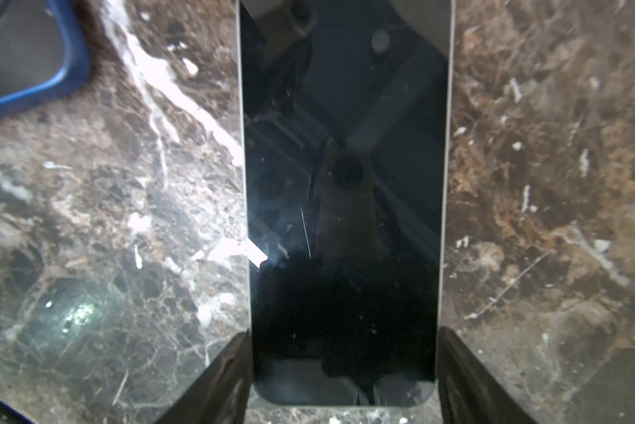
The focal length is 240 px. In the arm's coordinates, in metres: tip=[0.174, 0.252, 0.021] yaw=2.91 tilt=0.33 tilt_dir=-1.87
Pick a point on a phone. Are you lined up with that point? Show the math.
Phone: at (346, 65)
Going straight down, the gripper lands at: (341, 327)
Error right in the picture ~ 0.002 m
Error up in the picture ~ 0.098 m
Picture right, in the arm's axes = (cos(yaw), sin(yaw)) = (cos(2.91), sin(2.91)) = (-0.973, 0.230)
Picture up, in the arm's axes = (-sin(yaw), cos(yaw)) = (-0.230, -0.973)
Move = error right * picture right + error up * picture up = 0.002 * (-0.973, 0.230) + 0.098 * (-0.230, -0.973) = (-0.024, -0.095) m
New position = tip + move = (0.174, 0.252) + (-0.024, -0.095) = (0.150, 0.157) m
Distance to move = sqrt((-0.024)**2 + (-0.095)**2) = 0.098 m
Lined up (within 0.02 m)? 0.098 >= 0.02, so no
